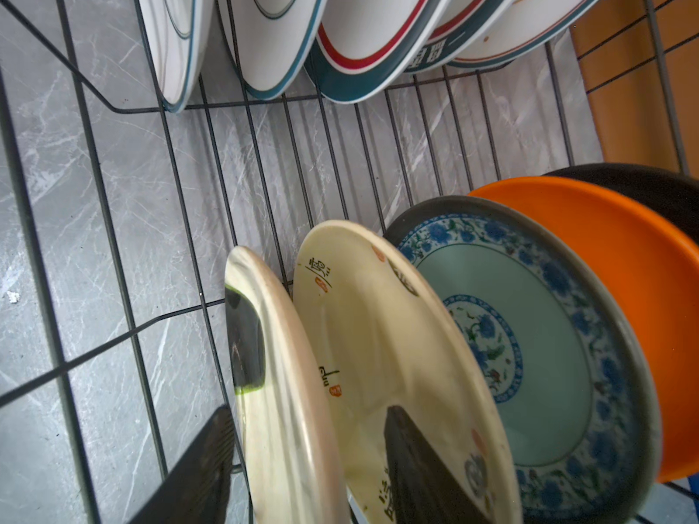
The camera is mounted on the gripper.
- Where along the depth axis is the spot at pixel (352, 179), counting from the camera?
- Approximately 9.3 in.
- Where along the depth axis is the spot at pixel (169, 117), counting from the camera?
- Approximately 7.5 in.
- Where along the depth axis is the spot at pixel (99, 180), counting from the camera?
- Approximately 6.9 in.
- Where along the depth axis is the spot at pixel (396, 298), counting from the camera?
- Approximately 4.8 in.
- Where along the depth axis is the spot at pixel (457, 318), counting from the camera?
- Approximately 7.0 in.
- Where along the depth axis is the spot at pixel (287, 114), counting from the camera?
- Approximately 8.6 in.
